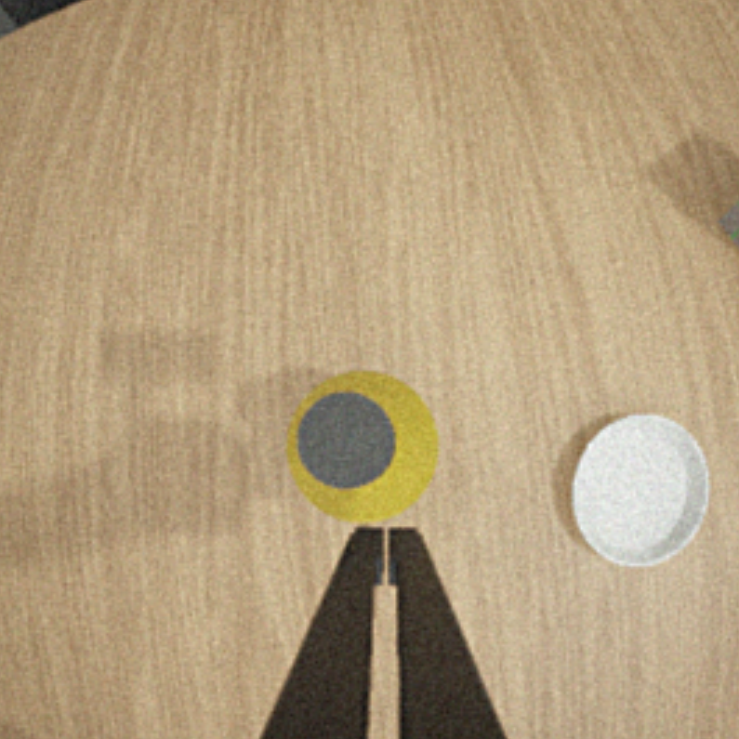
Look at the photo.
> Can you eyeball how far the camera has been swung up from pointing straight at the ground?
About 13°
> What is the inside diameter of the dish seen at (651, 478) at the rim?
About 8.0 cm
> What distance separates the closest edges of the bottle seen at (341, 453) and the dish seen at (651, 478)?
About 7.5 cm
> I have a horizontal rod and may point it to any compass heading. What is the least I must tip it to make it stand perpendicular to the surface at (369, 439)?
About 90°
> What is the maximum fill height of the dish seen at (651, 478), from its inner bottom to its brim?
About 1.4 cm
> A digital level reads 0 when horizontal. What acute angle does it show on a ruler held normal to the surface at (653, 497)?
About 90°
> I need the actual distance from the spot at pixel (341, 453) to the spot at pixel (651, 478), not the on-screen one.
About 20.2 cm
